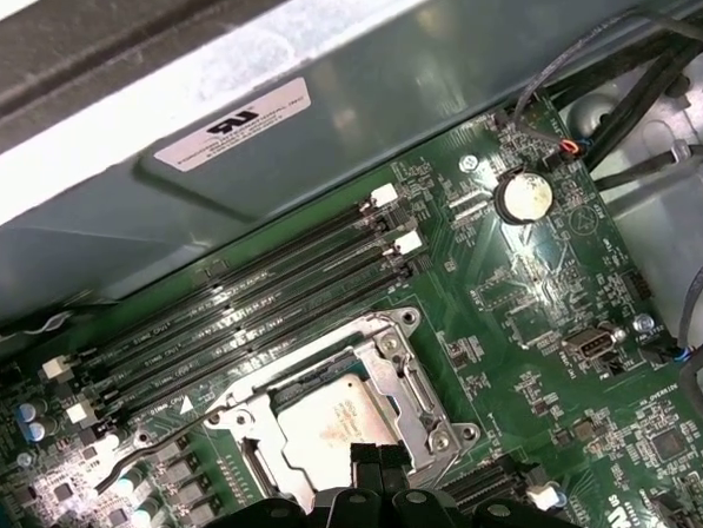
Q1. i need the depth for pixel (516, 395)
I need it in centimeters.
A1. That's 19.9 cm.

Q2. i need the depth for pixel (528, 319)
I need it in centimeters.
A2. That's 19.8 cm.

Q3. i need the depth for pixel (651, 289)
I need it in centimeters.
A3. That's 21.1 cm.

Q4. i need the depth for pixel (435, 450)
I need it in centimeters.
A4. That's 19.2 cm.

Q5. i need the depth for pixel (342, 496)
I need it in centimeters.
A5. That's 10.8 cm.

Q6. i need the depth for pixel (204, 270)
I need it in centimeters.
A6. That's 19.7 cm.

